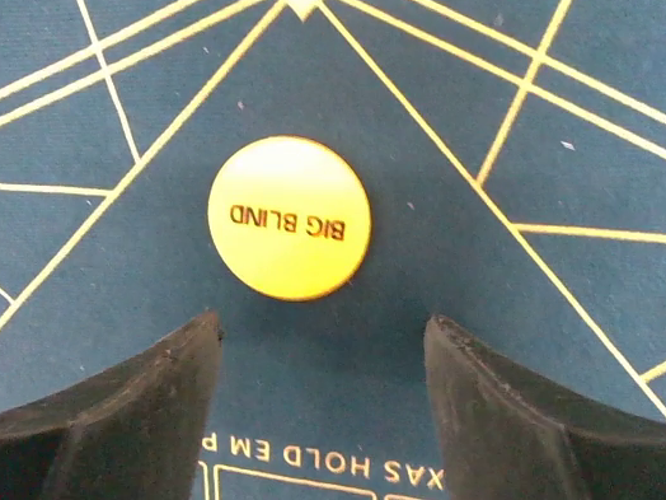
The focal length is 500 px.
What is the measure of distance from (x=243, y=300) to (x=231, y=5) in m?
0.085

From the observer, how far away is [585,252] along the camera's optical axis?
0.135 meters

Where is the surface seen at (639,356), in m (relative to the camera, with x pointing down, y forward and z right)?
(0.030, 0.141, 0.087)

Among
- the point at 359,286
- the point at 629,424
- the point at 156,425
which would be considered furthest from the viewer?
the point at 359,286

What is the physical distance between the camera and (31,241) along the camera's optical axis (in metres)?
0.167

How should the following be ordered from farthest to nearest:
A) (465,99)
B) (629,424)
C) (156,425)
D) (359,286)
(359,286) → (465,99) → (156,425) → (629,424)

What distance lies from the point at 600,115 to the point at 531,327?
0.196ft

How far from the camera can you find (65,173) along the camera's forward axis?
15.7 cm

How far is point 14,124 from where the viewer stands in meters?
0.155

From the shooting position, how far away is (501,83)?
0.127 m

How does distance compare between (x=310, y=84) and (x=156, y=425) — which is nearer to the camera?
(x=156, y=425)

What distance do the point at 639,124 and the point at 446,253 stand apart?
0.188 feet

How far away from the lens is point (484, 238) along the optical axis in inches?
5.48

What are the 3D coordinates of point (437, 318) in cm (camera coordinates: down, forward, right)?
(1.9, 14.0, 2.9)

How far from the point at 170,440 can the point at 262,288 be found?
0.062m

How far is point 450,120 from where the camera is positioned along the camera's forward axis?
13.2cm

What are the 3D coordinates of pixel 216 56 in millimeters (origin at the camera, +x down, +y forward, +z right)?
(-53, 138, -32)

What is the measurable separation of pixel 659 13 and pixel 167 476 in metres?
0.149

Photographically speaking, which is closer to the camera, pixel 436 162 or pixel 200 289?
pixel 436 162

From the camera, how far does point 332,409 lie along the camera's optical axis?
0.164 metres

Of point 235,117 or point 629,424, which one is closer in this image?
point 629,424

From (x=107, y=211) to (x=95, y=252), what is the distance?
0.61 inches

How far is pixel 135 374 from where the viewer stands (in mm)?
95
